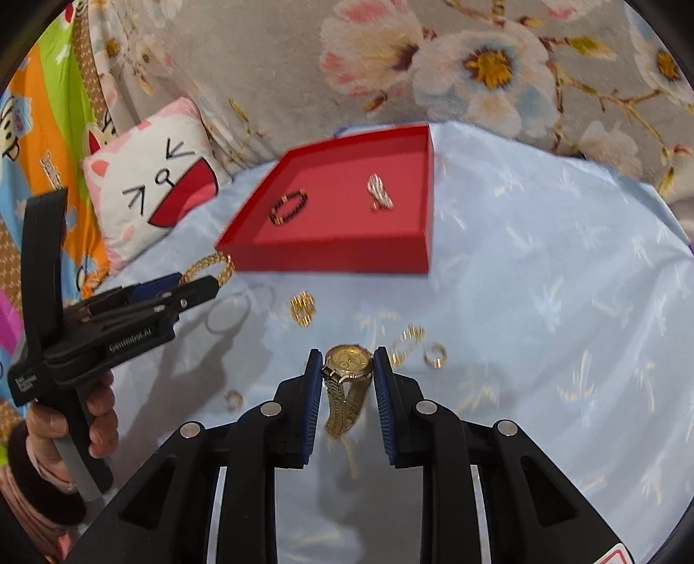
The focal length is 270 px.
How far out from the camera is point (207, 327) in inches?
10.58

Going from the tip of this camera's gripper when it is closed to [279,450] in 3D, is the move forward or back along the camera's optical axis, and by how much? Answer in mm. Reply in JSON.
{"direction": "back", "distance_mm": 65}

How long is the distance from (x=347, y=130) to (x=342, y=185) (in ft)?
0.513

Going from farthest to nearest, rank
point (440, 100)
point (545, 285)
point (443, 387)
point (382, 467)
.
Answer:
point (440, 100)
point (545, 285)
point (443, 387)
point (382, 467)

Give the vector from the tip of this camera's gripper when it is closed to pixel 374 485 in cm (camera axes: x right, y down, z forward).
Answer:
(1.5, 8.5, 0.8)

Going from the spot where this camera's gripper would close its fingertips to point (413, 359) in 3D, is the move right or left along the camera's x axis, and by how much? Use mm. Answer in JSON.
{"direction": "right", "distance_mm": 47}

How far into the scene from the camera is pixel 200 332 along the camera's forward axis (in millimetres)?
266

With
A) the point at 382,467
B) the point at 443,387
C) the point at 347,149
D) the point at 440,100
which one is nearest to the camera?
the point at 382,467

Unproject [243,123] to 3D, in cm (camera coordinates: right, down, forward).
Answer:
(-23.2, -37.0, 47.2)

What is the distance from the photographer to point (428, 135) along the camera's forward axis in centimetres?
30.1

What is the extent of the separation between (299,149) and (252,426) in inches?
17.52

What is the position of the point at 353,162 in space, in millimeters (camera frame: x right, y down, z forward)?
(7, -209, 399)

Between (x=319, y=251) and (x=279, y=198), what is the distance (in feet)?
0.669

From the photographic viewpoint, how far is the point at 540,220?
23.3cm

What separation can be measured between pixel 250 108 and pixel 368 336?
506mm

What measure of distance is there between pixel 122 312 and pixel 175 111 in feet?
2.148

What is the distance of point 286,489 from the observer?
14.4 cm

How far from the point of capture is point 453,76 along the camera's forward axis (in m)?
0.267

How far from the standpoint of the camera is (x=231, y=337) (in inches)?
9.84

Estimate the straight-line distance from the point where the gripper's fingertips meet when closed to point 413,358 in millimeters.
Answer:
81

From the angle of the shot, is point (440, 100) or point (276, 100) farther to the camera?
point (276, 100)

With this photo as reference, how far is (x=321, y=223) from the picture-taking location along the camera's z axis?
0.331 metres

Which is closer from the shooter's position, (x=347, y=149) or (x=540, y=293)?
(x=540, y=293)

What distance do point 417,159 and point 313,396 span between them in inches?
14.47

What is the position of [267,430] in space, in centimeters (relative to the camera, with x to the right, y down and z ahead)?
(-2.4, 4.1, 6.9)

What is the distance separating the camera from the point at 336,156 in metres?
0.404

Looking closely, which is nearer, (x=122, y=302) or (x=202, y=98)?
(x=122, y=302)
